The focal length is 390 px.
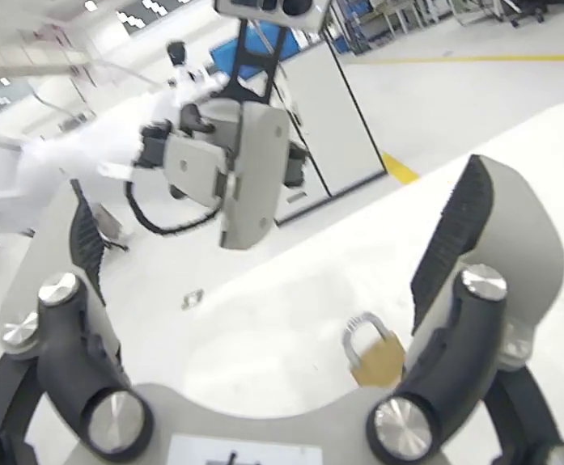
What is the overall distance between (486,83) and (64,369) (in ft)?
11.596

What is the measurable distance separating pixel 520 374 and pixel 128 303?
2.991 m

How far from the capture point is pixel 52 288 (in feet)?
0.274

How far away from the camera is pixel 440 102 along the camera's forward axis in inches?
121.38

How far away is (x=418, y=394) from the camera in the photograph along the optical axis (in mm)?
70

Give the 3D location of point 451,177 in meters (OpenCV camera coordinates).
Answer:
(0.224, -0.073, 0.520)

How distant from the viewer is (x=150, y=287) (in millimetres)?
2842

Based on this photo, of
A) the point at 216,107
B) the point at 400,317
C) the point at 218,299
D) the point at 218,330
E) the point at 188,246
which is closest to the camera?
the point at 216,107

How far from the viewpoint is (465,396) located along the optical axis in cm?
7.0

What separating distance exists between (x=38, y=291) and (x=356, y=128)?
2.240 metres

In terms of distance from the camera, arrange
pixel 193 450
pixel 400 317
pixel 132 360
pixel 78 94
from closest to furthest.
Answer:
1. pixel 193 450
2. pixel 400 317
3. pixel 132 360
4. pixel 78 94

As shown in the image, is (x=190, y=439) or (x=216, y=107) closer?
(x=190, y=439)

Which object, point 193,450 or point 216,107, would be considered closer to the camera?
point 193,450

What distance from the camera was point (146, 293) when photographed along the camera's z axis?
9.146 ft

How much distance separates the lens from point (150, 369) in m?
1.955

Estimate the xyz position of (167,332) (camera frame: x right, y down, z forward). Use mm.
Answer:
(-596, 532, 2152)

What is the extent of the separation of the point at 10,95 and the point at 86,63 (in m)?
1.289

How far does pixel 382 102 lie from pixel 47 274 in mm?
4031

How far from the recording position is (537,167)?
440 mm

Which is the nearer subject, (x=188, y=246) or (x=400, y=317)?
(x=400, y=317)

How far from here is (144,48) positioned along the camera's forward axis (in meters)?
5.603

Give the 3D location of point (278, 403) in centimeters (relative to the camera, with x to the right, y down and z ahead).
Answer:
(-0.1, 14.4, 36.1)
